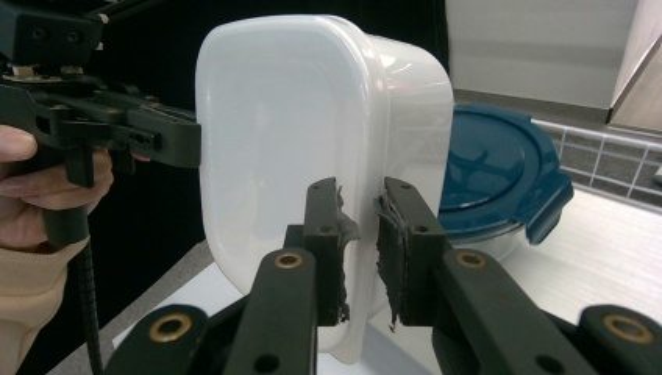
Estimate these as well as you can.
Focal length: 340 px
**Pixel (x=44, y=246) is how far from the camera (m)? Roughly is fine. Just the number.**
0.26

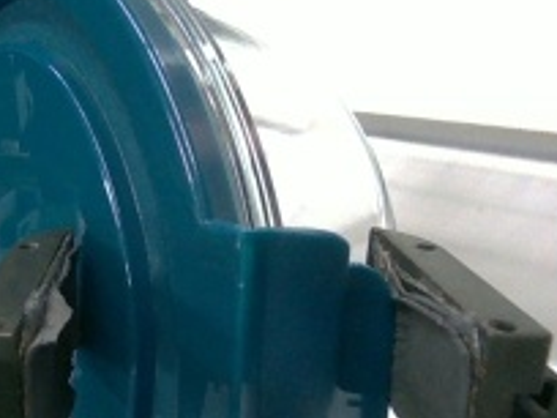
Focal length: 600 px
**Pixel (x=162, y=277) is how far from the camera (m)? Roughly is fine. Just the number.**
0.08

